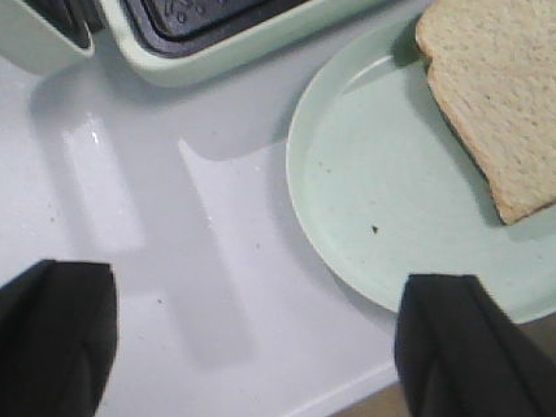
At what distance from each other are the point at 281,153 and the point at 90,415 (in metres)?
0.289

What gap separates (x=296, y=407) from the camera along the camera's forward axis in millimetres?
338

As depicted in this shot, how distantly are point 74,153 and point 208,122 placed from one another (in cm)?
8.6

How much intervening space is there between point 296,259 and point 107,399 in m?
0.126

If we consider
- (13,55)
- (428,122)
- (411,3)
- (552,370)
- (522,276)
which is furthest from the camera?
(411,3)

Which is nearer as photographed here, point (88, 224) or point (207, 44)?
point (207, 44)

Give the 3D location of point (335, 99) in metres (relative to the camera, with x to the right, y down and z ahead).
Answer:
(0.035, -0.065, 0.378)

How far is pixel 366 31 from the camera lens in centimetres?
39.9

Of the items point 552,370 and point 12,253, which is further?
point 12,253

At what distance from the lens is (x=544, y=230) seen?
0.347 m

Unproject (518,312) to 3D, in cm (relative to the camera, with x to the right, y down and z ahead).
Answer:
(12.2, 5.2, 33.2)

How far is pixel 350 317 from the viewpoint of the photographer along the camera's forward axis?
348 millimetres

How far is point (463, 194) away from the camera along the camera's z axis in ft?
1.174

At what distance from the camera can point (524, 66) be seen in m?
0.354

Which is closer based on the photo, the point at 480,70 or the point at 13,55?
the point at 13,55

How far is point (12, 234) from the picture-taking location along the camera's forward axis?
383 mm

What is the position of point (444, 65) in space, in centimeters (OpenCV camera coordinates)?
(9.4, -8.1, 35.8)

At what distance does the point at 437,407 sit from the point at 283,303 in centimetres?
26.3

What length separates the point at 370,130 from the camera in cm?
37.4

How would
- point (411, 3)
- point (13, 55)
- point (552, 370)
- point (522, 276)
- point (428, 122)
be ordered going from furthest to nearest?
point (411, 3), point (428, 122), point (522, 276), point (13, 55), point (552, 370)

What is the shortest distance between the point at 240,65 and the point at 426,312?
323 millimetres

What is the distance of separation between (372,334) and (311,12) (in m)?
0.177

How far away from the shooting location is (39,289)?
0.102 meters
